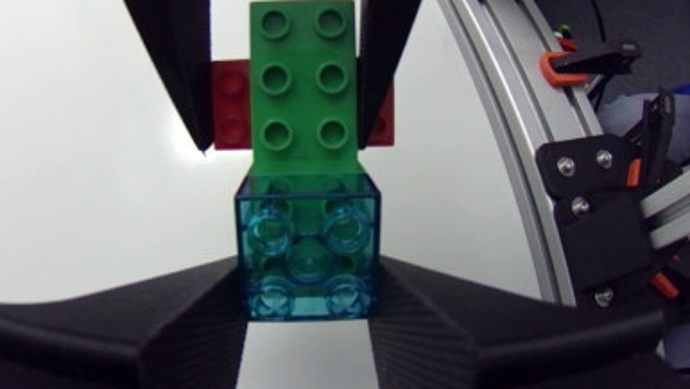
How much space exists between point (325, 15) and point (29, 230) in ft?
0.922

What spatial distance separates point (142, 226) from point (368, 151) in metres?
0.167

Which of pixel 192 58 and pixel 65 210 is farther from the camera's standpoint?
pixel 65 210

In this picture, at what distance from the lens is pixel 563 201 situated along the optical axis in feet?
0.775

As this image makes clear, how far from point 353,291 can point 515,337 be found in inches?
1.96

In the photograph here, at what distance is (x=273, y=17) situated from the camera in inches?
4.23

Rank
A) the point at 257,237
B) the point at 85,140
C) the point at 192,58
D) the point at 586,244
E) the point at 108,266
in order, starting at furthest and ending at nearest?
1. the point at 85,140
2. the point at 108,266
3. the point at 586,244
4. the point at 192,58
5. the point at 257,237

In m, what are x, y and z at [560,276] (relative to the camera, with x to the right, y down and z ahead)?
(0.140, 0.056, 0.235)

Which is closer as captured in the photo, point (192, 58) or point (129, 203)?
point (192, 58)

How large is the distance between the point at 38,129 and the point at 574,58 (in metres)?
0.439

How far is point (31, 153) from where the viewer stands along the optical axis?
263mm

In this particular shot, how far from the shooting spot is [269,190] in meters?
0.094

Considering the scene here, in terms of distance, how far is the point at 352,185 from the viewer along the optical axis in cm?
9.6

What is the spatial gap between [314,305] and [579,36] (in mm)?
1646

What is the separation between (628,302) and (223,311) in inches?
9.94

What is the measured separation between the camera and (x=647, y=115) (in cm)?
25.3

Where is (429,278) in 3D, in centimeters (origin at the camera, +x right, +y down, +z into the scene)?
(1.6, 1.6, 7.6)

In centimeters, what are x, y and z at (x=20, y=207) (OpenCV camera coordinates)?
(-25.3, 1.7, 24.6)

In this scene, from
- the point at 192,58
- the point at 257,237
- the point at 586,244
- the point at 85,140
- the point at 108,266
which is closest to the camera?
the point at 257,237

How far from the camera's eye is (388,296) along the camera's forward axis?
0.082m

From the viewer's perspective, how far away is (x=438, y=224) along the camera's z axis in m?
0.273

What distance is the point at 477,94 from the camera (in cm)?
31.4

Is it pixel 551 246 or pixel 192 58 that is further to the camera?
pixel 551 246
